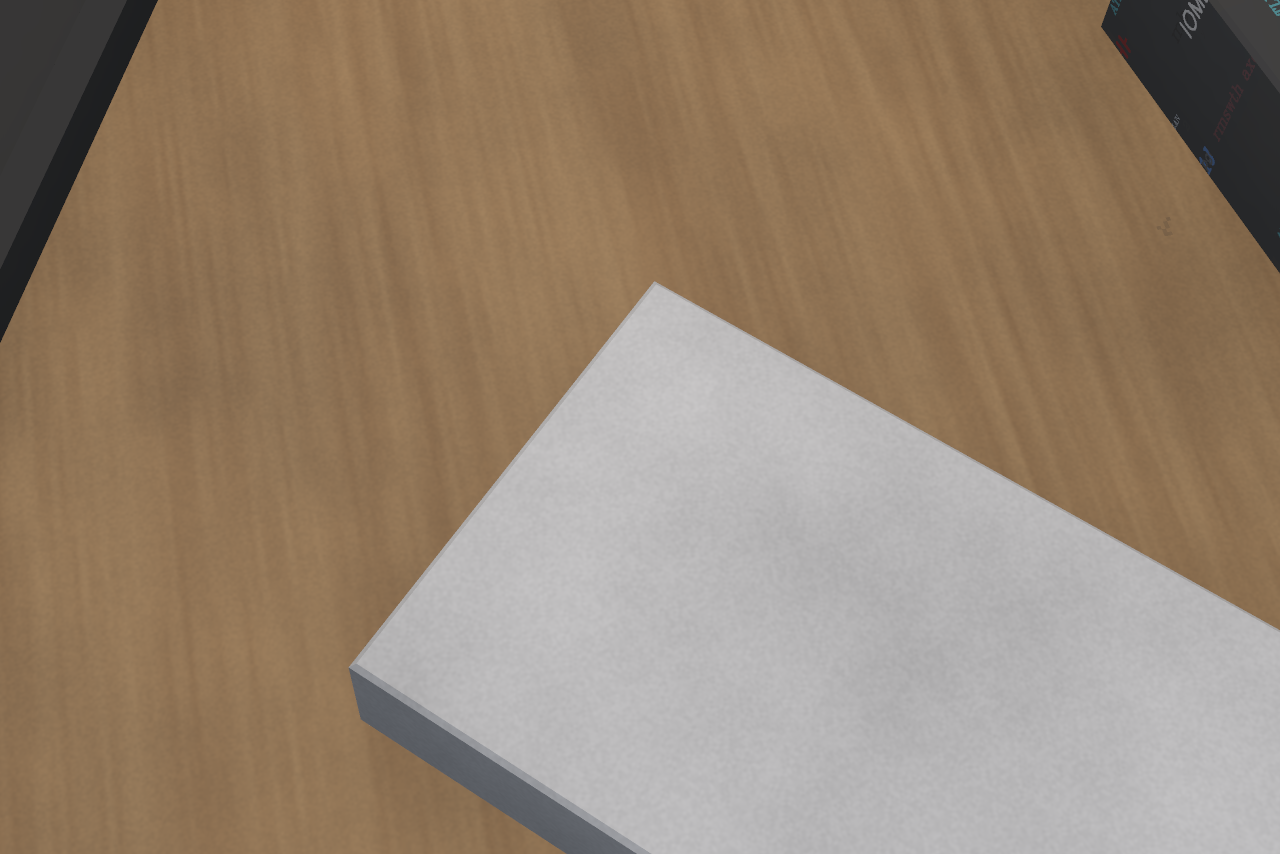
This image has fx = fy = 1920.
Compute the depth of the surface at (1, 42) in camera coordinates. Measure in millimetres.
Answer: roughly 330 mm
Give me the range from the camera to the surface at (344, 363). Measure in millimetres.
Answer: roughly 304 mm
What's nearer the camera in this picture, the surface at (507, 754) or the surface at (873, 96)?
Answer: the surface at (507, 754)
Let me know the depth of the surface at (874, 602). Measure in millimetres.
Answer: roughly 264 mm
